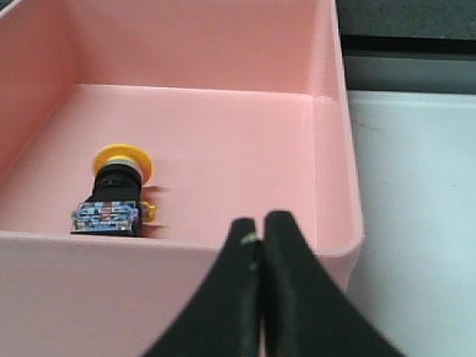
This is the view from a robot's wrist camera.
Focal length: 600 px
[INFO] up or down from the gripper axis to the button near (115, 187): down
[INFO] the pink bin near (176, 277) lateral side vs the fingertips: left
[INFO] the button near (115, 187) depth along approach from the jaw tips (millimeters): 227
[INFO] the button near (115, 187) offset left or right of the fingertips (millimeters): 90 to the left
